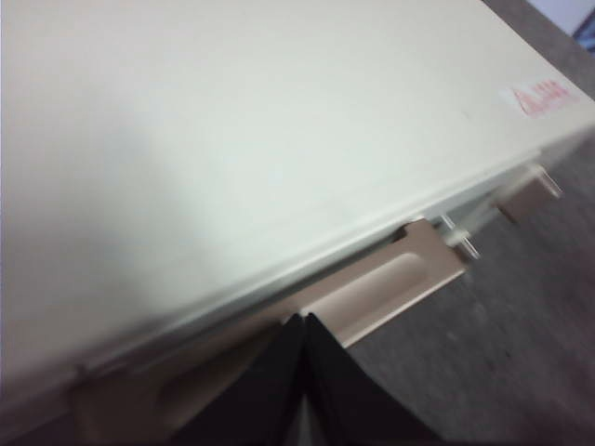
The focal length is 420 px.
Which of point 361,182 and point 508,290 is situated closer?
point 361,182

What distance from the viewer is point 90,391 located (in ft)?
0.337

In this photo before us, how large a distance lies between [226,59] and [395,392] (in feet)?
0.905

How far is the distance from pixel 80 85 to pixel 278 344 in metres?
0.109

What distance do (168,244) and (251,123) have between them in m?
0.056

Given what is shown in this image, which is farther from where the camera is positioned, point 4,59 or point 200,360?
point 4,59

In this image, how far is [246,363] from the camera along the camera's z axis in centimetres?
11.7

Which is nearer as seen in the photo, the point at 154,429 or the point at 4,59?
the point at 154,429

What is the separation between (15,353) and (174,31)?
0.128 m

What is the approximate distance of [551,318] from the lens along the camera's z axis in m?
0.415

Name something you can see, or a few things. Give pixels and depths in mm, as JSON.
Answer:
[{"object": "handle", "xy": [380, 288], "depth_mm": 141}]

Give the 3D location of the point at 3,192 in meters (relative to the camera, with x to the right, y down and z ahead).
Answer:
(-0.082, -0.008, 0.115)

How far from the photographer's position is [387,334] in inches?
14.01

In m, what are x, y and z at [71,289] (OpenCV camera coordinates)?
(-0.058, 0.016, 0.105)

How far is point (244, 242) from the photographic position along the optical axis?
12.3 centimetres

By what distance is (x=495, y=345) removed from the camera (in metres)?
0.380

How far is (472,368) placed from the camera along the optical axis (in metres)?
0.361

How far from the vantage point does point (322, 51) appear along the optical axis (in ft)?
0.605
